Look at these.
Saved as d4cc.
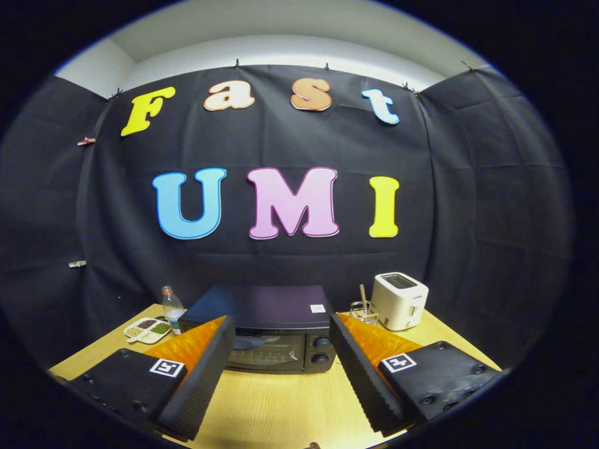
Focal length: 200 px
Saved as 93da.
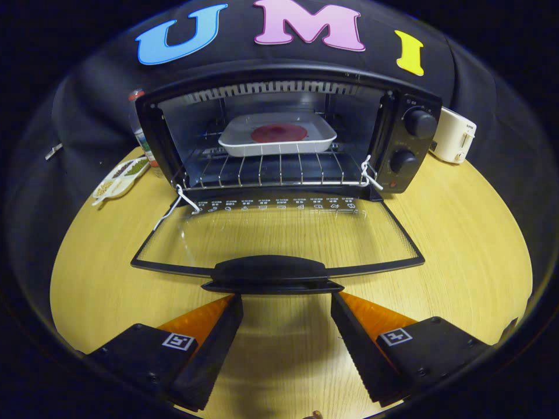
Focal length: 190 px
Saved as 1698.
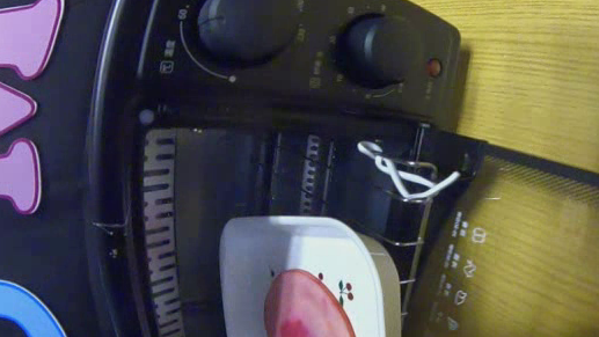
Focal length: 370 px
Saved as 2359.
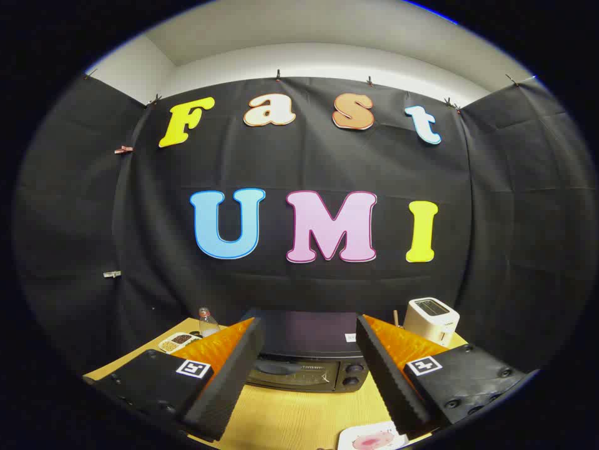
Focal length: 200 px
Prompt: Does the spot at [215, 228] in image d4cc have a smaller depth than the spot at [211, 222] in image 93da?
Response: no

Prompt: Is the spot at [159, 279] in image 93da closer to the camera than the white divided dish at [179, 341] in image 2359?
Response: yes

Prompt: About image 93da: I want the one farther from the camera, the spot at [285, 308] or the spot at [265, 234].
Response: spot at [265, 234]

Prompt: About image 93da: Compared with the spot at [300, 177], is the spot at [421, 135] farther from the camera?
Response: no

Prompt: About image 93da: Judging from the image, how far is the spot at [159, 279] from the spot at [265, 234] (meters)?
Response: 0.135

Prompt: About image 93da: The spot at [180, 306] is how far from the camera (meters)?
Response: 0.138

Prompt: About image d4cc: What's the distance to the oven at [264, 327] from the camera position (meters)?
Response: 0.335

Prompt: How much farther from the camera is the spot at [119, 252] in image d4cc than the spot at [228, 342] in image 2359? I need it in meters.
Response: 0.584

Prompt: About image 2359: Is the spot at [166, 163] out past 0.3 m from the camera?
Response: yes

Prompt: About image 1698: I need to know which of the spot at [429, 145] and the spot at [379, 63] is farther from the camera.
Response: spot at [429, 145]

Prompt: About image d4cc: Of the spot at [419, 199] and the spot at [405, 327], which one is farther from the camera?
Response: spot at [419, 199]

